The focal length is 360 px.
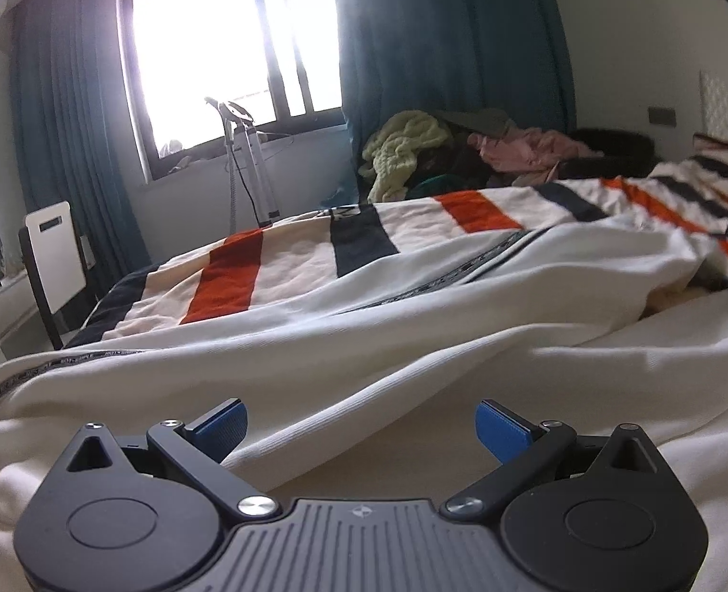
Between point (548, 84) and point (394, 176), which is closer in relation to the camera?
point (394, 176)

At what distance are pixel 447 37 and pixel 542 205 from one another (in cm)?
143.9

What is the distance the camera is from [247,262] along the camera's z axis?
20.99 inches

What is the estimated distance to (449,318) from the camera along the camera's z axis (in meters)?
0.229

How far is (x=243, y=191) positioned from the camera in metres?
1.591

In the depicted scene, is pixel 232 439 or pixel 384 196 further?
pixel 384 196

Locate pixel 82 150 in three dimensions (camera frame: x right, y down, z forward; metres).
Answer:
(-1.442, -0.780, 1.278)

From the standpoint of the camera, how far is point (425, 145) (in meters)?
1.344

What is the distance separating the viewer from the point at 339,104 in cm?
166.2

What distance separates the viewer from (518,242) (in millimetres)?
365

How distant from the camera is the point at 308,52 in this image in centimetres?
152.5

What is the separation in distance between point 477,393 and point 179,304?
402mm

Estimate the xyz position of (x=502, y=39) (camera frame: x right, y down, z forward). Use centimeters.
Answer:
(75.3, -142.6, 146.9)

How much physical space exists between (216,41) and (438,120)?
126.8cm

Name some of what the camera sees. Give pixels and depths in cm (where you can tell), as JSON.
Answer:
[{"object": "striped bedspread", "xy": [282, 261], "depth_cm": 52.6}, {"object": "white chair", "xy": [54, 256]}, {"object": "white stand", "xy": [254, 171], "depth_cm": 154.3}]

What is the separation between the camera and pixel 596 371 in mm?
179

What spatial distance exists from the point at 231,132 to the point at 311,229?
1054 mm

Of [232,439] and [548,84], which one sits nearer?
[232,439]
